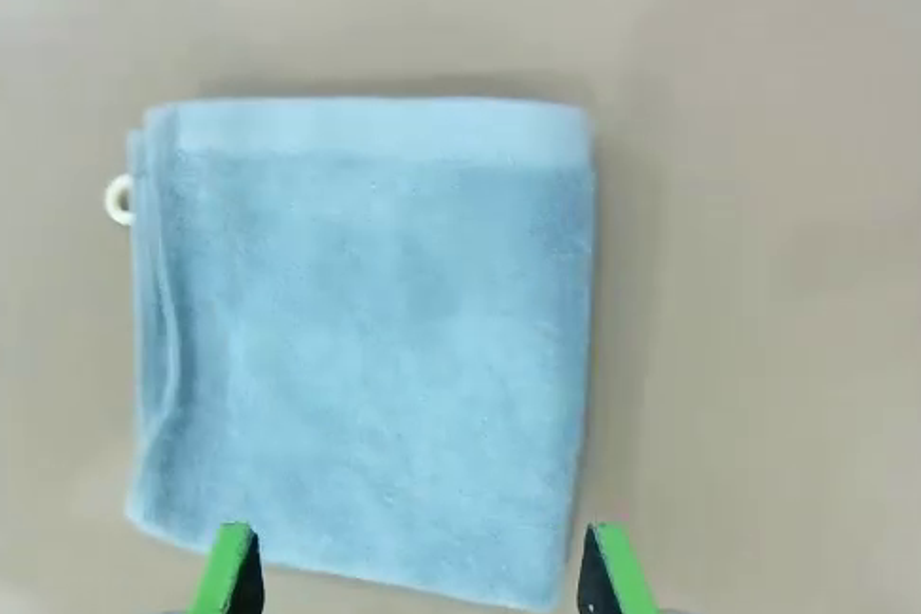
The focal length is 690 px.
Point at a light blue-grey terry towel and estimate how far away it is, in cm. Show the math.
Location: (364, 336)
Opposite edges: (350, 577), (364, 99)
Apparent size = √((364 - 350)² + (577 - 99)²) = 478 px
Actual size ≈ 18.9 cm
Depth = focal length × actual size / apparent size = 690 × 18.9 / 478 = 27.3 cm
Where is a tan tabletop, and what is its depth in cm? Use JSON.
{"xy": [800, 270], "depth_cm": 21.7}
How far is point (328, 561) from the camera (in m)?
0.279
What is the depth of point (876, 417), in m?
0.218
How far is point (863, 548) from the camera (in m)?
0.227
